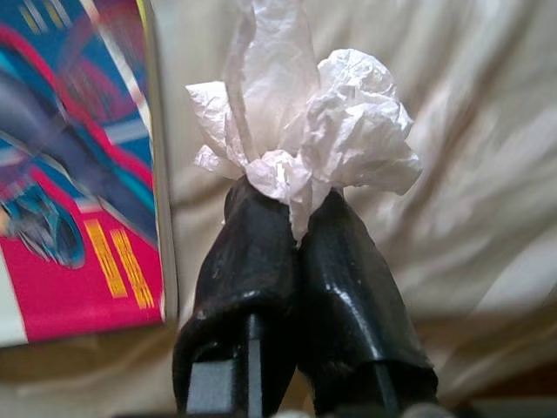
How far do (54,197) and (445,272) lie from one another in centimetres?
14.5

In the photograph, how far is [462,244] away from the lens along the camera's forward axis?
130 millimetres

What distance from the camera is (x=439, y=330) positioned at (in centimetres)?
13.6

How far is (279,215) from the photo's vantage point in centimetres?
6.3

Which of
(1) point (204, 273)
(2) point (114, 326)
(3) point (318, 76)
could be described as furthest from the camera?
(2) point (114, 326)

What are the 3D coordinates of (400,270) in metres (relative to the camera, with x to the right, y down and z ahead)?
(0.044, 0.024, 0.126)

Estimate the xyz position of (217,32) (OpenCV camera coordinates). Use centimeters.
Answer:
(-2.5, -7.2, 14.6)

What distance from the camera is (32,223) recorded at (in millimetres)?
125

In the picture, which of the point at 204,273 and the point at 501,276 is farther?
the point at 501,276

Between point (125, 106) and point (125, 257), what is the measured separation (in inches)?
2.20

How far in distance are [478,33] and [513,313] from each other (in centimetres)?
11.5

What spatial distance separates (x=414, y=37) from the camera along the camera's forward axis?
145mm

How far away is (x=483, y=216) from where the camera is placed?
0.436 ft

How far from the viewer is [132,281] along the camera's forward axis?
4.78 inches

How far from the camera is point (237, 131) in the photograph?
0.286ft

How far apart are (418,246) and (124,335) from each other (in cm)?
11.0

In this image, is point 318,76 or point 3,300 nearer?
point 318,76

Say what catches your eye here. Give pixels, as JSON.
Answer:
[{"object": "crumpled tissue", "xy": [305, 122]}]
